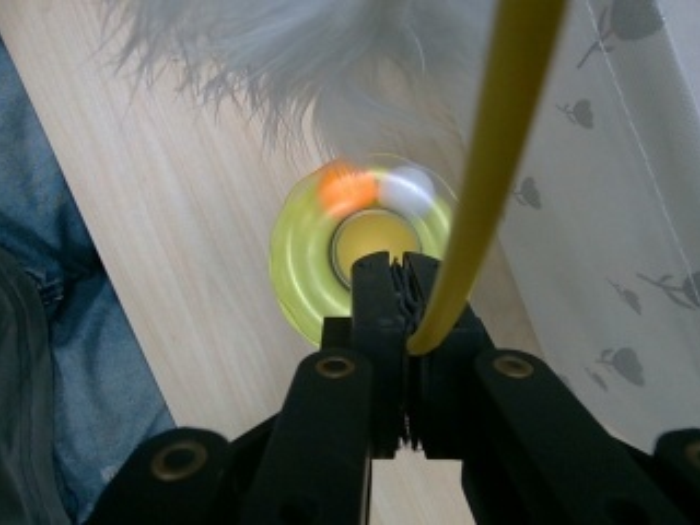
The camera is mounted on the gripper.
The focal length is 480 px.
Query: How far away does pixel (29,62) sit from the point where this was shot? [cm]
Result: 32.8 centimetres.
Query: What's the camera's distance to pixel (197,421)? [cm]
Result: 33.8 centimetres.
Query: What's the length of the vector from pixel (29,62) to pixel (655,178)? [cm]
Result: 38.3 centimetres.
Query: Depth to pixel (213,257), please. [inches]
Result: 13.2 inches.
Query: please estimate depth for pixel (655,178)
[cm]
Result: 16.0 centimetres.
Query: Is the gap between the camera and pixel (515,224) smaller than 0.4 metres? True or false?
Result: True.
